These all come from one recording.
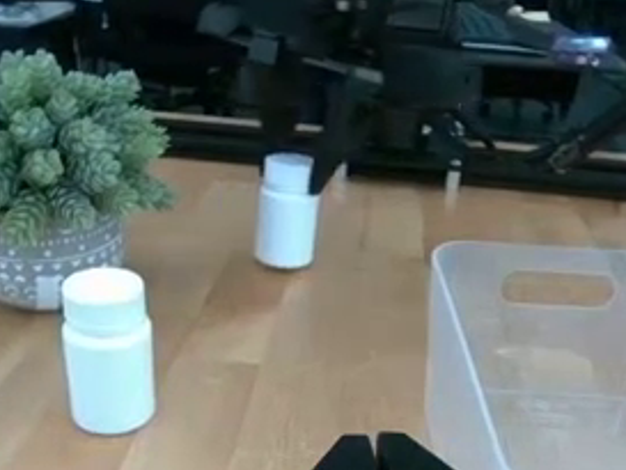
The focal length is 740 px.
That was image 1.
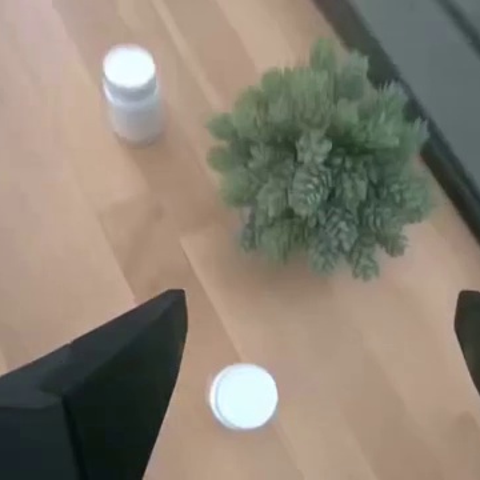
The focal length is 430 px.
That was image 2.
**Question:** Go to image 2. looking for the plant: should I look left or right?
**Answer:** right

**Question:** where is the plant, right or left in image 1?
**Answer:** left

